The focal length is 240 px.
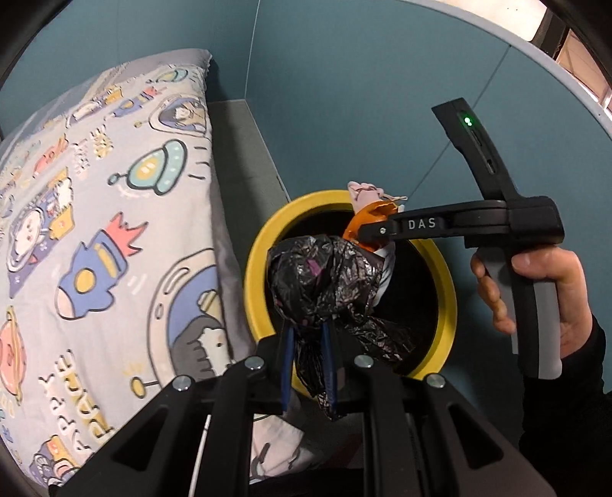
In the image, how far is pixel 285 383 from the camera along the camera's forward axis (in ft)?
0.233

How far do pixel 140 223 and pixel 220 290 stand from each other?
0.576ft

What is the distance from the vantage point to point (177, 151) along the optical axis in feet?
1.266

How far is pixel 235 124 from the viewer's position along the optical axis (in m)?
1.208

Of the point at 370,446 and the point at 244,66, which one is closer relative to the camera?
the point at 370,446

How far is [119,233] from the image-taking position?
0.281 metres

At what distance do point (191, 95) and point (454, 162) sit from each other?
71.1 cm

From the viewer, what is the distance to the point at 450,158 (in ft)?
0.976

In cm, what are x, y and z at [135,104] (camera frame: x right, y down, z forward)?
(-50.8, -46.1, 44.4)

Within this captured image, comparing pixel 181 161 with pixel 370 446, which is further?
pixel 181 161

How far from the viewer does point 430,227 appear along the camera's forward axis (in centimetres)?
13.6

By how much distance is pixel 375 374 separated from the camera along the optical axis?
0.229 ft

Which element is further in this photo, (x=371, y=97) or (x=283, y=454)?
(x=371, y=97)

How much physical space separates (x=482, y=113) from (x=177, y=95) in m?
0.750

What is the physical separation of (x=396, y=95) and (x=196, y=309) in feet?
1.613

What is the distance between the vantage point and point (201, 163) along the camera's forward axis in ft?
1.292

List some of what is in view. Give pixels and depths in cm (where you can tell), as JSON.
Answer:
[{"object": "teal wall", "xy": [363, 96], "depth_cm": 42.3}, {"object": "yellow-rimmed trash bin", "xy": [255, 275], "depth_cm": 23.1}, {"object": "crumpled black plastic bag", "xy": [325, 279], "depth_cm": 10.6}, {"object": "space-cartoon cover", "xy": [96, 237]}]

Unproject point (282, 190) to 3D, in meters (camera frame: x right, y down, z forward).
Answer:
(-0.107, -0.307, 1.012)
